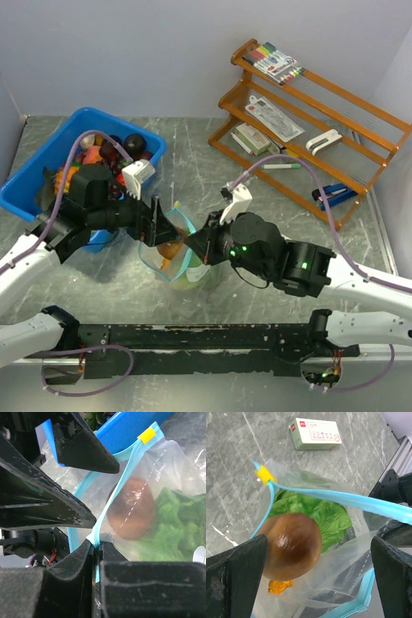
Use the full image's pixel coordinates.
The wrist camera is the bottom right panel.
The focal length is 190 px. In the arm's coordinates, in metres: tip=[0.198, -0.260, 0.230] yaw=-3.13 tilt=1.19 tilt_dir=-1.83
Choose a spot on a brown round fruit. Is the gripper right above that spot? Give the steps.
Brown round fruit: at (290, 543)
Spot straight below the gripper: (303, 540)
Gap right in the picture ≈ -0.011 m
Gap up in the picture ≈ -0.003 m
Picture right, in the arm's axes = (cos(yaw), sin(yaw)) = (cos(-3.13), sin(-3.13)) = (-1.000, -0.012)
Picture up, in the arm's axes = (-sin(yaw), cos(yaw)) = (0.012, -1.000)
Move = gap right · picture right + gap up · picture up = -0.011 · (-1.000, -0.012) + (-0.003) · (0.012, -1.000) = (0.011, 0.003) m
Goal = tip + move = (0.198, -0.260) + (0.011, 0.003) = (0.209, -0.257) m
Length of the move = √(0.011² + 0.003²) = 0.011 m
Lined up (within 0.02 m)? 0.011 < 0.02, so yes
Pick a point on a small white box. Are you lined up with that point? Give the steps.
Small white box: at (314, 433)
Spot straight below the gripper: (303, 540)
Gap right in the picture ≈ 0.096 m
Gap up in the picture ≈ 0.249 m
Picture right, in the arm's axes = (cos(yaw), sin(yaw)) = (cos(-3.13), sin(-3.13)) = (-1.000, -0.012)
Picture up, in the arm's axes = (-sin(yaw), cos(yaw)) = (0.012, -1.000)
Move = gap right · picture right + gap up · picture up = 0.096 · (-1.000, -0.012) + 0.249 · (0.012, -1.000) = (-0.093, -0.250) m
Goal = tip + move = (0.198, -0.260) + (-0.093, -0.250) = (0.105, -0.510) m
Length of the move = √((-0.093)² + (-0.250)²) = 0.267 m
Lined up (within 0.02 m)? 0.267 ≥ 0.02, so no
